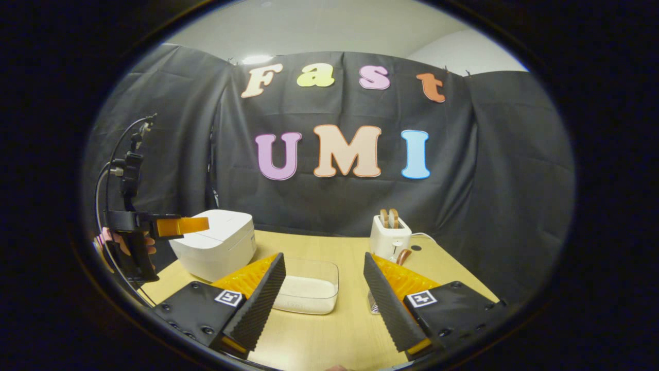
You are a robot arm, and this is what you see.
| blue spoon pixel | Not found. |
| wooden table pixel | (329, 247) |
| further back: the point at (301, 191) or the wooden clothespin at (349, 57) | No wooden clothespin in view. |
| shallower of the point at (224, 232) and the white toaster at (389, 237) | The point at (224, 232). |
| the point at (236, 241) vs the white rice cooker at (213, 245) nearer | The white rice cooker at (213, 245). |
